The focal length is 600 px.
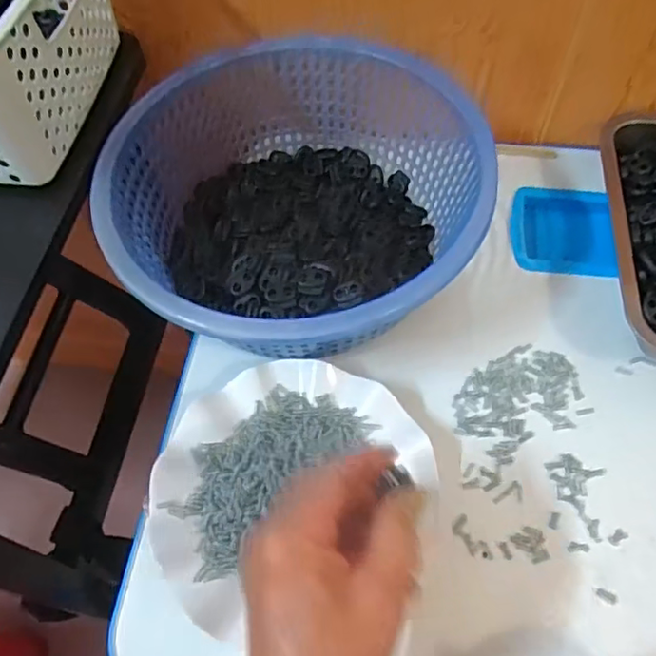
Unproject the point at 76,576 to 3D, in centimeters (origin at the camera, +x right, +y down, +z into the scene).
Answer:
(-21.4, 21.1, 51.3)

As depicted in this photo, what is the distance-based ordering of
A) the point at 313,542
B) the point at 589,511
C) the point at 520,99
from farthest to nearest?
the point at 520,99 → the point at 589,511 → the point at 313,542

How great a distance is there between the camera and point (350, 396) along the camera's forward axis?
426mm

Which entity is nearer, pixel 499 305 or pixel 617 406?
pixel 617 406

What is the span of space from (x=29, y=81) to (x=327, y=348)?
255 mm

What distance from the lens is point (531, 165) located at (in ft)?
1.817

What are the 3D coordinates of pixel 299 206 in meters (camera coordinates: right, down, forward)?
(-0.023, -0.098, 0.489)

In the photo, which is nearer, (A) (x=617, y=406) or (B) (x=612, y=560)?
(B) (x=612, y=560)

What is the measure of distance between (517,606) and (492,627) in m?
0.021

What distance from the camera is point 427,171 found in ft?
1.643

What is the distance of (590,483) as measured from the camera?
405 millimetres

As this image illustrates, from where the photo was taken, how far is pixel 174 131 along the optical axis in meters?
0.491

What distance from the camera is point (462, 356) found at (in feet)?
1.500

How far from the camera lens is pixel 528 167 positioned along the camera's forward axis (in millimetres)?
554

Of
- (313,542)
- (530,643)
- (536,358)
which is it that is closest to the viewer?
(313,542)

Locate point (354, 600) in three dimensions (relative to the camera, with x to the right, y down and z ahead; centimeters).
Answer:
(1.1, 11.0, 24.4)

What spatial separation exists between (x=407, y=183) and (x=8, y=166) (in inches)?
12.18

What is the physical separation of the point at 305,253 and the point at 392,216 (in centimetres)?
10.6

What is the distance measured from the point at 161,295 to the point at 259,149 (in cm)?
22.8

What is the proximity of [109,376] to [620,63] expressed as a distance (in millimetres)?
534

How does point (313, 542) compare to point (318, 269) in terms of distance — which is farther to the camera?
point (318, 269)

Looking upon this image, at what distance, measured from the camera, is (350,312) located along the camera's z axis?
36.7cm

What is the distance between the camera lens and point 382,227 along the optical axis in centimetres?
47.4
